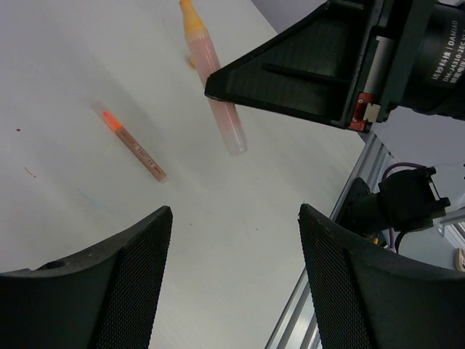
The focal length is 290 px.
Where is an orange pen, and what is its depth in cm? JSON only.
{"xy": [107, 116], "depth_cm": 32.4}
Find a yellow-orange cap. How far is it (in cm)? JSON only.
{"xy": [192, 22], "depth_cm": 16.1}
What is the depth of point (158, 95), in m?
0.384
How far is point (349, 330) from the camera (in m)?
0.083
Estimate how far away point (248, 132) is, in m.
0.457
